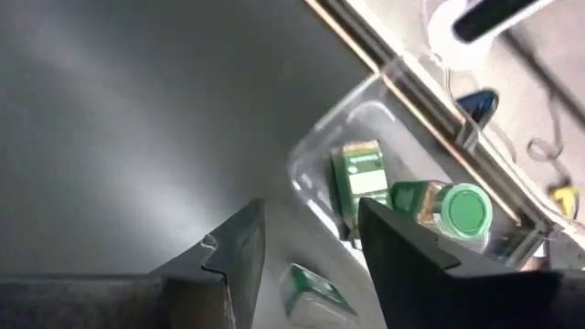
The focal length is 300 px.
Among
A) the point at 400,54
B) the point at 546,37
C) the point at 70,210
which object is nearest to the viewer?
the point at 70,210

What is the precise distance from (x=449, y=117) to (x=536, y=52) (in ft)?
4.80

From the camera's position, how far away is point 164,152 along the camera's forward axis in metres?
0.32

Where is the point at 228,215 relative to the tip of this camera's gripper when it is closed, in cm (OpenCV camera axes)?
(-7.7, 3.8, 20.9)

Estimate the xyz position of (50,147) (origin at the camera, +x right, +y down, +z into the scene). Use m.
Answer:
(-0.246, -0.015, 0.302)

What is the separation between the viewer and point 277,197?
1.070 ft

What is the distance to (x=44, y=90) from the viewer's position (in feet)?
1.00

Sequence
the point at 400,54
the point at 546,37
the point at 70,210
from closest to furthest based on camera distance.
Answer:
the point at 70,210, the point at 400,54, the point at 546,37

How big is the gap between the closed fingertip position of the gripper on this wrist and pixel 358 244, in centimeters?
24.1

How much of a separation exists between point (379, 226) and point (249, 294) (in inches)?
1.62

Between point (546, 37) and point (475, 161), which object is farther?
point (546, 37)

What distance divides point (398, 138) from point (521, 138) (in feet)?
4.33

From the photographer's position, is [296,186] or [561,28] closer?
[296,186]

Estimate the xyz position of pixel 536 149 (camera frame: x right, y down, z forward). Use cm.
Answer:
(109.8, -5.8, 131.7)

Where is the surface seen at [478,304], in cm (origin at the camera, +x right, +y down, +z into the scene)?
(3.1, 2.4, 4.9)

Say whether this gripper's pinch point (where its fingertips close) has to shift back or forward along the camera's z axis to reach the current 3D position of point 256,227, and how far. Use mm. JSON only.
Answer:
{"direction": "back", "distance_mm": 26}

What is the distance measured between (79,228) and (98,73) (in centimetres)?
16.2

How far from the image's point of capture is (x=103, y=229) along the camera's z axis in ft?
0.99

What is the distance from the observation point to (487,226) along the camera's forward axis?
0.23 m

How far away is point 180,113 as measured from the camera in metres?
0.32

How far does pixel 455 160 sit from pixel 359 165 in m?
0.14

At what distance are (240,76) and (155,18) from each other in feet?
0.37

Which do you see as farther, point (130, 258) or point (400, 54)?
point (400, 54)

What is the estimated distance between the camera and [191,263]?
61 millimetres

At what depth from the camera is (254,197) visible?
1.060ft

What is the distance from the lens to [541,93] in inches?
52.94

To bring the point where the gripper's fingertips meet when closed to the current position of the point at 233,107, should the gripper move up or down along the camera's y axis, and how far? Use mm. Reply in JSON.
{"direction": "up", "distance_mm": 79}
